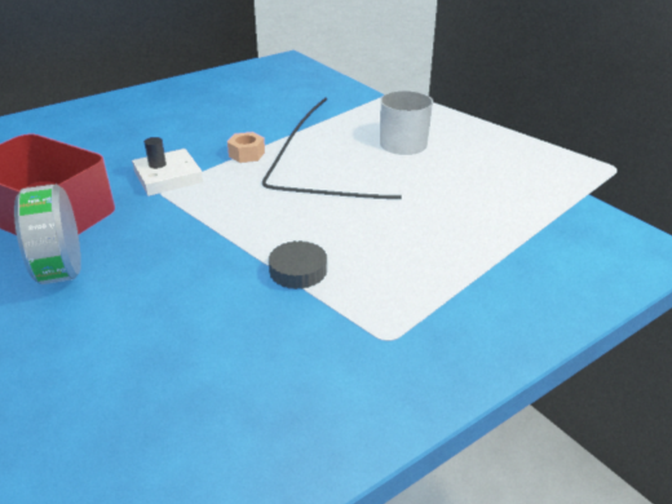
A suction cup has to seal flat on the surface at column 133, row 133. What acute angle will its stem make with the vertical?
approx. 0 degrees
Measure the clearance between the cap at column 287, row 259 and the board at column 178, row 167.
approx. 0.173m
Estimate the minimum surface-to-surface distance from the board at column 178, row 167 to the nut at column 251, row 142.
approx. 0.047m
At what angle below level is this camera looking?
approx. 36 degrees
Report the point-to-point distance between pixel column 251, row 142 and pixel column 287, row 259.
approx. 0.252m
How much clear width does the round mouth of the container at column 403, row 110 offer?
approx. 0.060m
